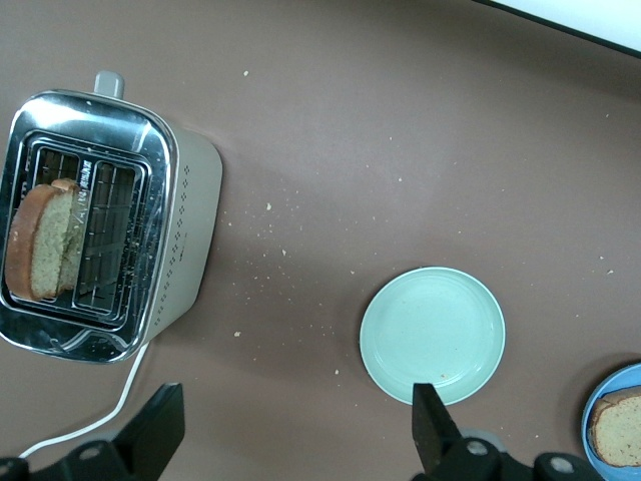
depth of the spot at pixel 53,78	51 cm
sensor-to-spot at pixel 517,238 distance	53 cm
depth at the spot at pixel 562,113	51 cm
